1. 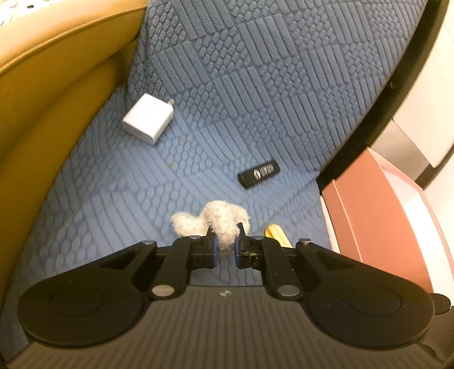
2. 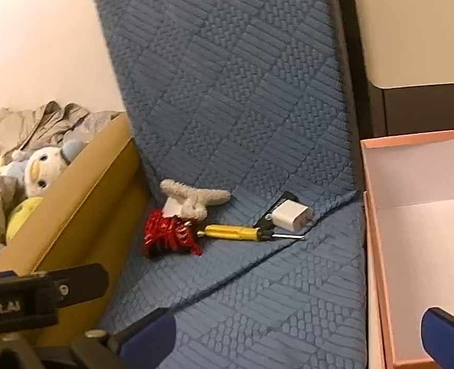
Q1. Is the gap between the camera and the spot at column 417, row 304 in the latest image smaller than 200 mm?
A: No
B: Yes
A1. A: No

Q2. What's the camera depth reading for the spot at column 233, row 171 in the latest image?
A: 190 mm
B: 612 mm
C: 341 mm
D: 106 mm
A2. B: 612 mm

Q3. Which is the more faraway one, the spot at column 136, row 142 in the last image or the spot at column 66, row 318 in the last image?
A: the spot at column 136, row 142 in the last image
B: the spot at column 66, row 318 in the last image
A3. A: the spot at column 136, row 142 in the last image

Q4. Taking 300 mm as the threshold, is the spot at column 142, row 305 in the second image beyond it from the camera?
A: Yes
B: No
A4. A: Yes

